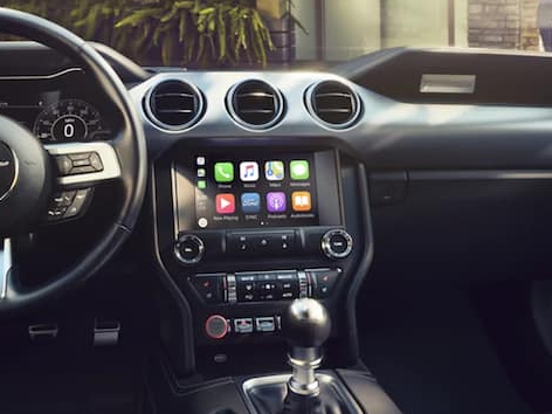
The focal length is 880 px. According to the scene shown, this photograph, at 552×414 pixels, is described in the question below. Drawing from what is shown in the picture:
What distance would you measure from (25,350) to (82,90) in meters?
0.81

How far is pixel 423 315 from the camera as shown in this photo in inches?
102

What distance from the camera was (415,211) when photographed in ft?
7.17

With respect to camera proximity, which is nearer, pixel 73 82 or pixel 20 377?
pixel 73 82

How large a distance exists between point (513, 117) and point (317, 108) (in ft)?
1.64

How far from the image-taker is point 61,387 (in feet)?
7.45

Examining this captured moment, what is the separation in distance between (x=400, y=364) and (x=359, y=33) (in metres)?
7.97

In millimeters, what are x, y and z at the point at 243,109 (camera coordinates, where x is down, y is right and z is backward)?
(-211, -70, -1900)

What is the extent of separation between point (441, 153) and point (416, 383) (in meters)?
0.73

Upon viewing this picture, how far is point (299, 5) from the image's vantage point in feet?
32.6

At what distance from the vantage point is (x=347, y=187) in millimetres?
1964

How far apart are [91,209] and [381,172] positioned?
28.0 inches

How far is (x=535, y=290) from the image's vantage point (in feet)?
8.29

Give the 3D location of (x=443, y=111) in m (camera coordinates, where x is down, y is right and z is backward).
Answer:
(-0.22, 0.39, -2.09)

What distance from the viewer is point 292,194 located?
191 cm

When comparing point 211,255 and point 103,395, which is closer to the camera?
point 211,255

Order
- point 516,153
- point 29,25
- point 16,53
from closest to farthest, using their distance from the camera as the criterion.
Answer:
point 29,25 → point 16,53 → point 516,153

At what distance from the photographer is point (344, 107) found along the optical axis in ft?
6.52

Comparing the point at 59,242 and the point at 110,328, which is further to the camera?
the point at 110,328

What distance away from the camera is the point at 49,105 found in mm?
1815

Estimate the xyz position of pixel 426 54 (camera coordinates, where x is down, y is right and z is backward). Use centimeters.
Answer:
(-35, 34, -204)

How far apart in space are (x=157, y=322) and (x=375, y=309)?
735 mm

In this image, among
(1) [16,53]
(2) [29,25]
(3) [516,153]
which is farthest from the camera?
(3) [516,153]
